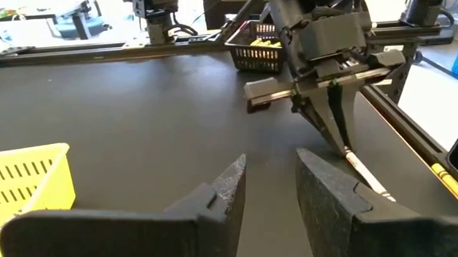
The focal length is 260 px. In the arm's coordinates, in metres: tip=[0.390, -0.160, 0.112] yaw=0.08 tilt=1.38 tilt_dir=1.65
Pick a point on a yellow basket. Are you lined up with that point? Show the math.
Yellow basket: pixel (28, 184)
Spot straight below the gripper: below the picture
Gap right in the picture ≈ -0.208 m
Gap up in the picture ≈ 0.085 m
Picture right, in the arm's axes = (cos(yaw), sin(yaw)) = (cos(0.08), sin(0.08)) = (0.997, 0.080)
Picture up, in the arm's axes = (-sin(yaw), cos(yaw)) = (-0.080, 0.997)
Move = gap right × picture right + gap up × picture up = -0.208 × (0.997, 0.080) + 0.085 × (-0.080, 0.997) = (-0.214, 0.068) m
New position = tip + move = (0.390, -0.160) + (-0.214, 0.068) = (0.176, -0.092) m
Length of the move = √((-0.214)² + 0.068²) = 0.225 m
Lined up (within 0.02 m)? 0.225 ≥ 0.02, so no
